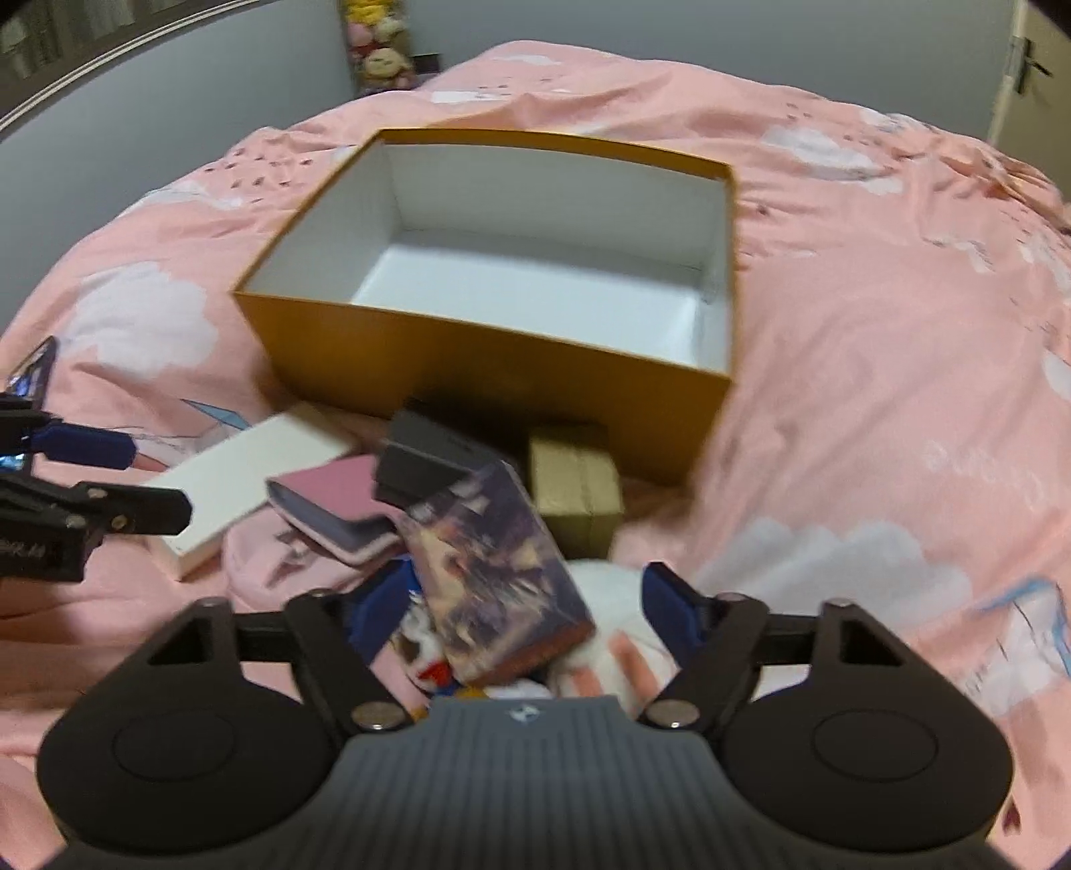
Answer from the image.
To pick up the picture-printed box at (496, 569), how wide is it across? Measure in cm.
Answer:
About 6.2 cm across.
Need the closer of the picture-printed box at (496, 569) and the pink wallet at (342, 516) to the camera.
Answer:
It looks like the picture-printed box is nearer.
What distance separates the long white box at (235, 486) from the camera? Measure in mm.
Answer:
270 mm from the camera.
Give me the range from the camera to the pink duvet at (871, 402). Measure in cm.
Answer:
Looks like 22.9 cm.
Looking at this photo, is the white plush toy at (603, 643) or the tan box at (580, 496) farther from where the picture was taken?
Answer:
The tan box, I'd say.
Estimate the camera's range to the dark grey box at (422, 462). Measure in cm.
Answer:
The depth is 25.5 cm.
